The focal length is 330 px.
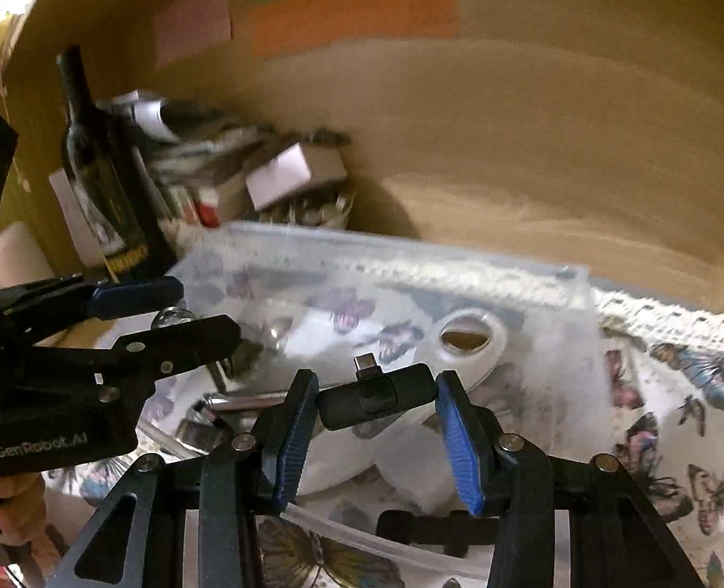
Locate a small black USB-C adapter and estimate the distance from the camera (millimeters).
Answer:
(375, 398), 114 millimeters

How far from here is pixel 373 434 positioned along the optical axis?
0.522 ft

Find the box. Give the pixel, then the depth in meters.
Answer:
(383,266), 0.285 meters

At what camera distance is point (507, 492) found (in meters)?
0.060

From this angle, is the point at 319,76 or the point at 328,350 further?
the point at 319,76

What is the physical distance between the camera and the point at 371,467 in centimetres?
16.2

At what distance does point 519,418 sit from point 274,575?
16.4 centimetres

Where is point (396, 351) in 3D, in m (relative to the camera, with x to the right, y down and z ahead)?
(0.023, 0.039, 0.224)

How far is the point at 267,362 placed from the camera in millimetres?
224

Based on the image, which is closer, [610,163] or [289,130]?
[610,163]

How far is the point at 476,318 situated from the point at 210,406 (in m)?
0.173

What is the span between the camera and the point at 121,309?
14.3 centimetres

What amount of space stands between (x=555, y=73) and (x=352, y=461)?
0.310 m

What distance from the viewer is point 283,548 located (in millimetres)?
128

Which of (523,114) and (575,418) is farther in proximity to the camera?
(523,114)

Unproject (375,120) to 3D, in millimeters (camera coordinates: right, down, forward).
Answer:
(11, -164, 283)

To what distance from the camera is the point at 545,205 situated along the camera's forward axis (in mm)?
265

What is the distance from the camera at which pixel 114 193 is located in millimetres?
235

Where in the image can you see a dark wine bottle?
[94,159]

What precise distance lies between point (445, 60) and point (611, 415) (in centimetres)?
29.5
